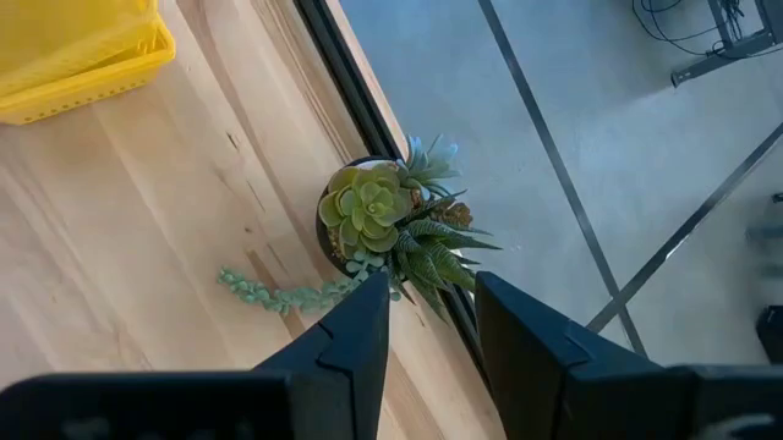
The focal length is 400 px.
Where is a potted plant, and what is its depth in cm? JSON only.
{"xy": [393, 221], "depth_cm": 29.2}
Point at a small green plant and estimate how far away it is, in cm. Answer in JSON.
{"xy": [425, 169], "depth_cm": 30.1}
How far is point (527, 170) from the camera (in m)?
1.785
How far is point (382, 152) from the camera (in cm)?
36.9
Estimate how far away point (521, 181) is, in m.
1.760
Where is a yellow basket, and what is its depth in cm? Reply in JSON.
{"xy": [124, 72], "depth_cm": 25.7}
